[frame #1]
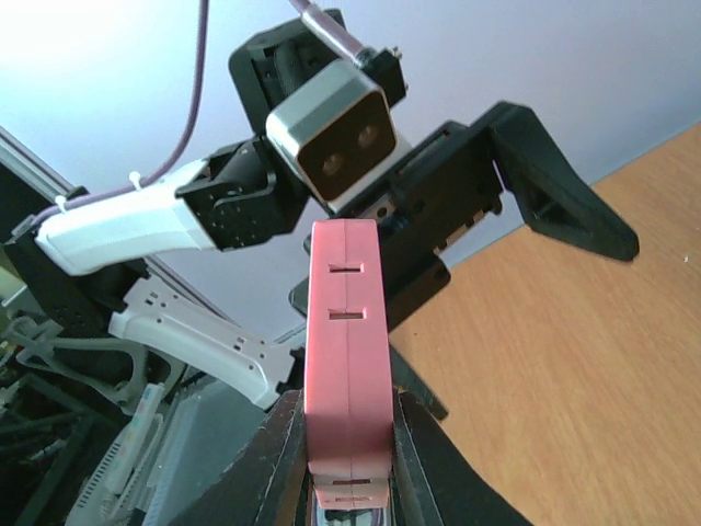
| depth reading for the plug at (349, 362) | 8.2 cm |
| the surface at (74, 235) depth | 36.8 cm |
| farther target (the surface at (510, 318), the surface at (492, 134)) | The surface at (510, 318) |
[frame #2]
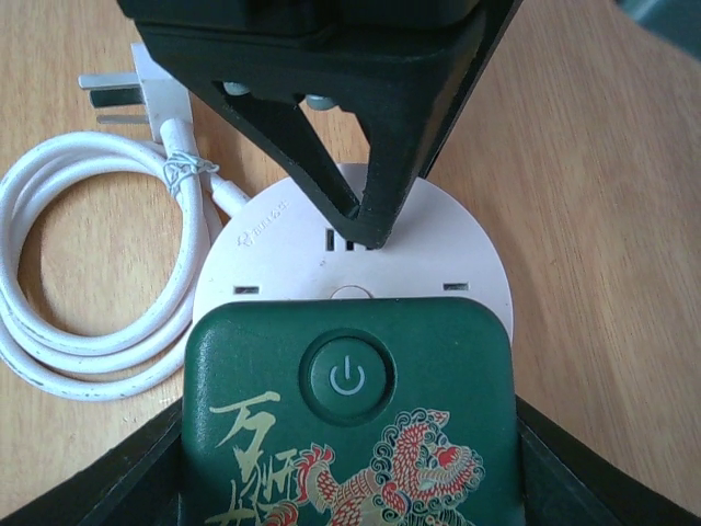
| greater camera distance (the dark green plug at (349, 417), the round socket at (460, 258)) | The round socket |
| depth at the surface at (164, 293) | 15.7 cm |
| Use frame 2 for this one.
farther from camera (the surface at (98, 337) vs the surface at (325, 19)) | The surface at (98, 337) |
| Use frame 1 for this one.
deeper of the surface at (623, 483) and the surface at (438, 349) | The surface at (438, 349) |
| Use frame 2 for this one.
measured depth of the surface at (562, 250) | 16.4 cm |
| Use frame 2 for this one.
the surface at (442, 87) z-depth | 6.7 cm |
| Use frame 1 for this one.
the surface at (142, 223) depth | 34.0 cm |
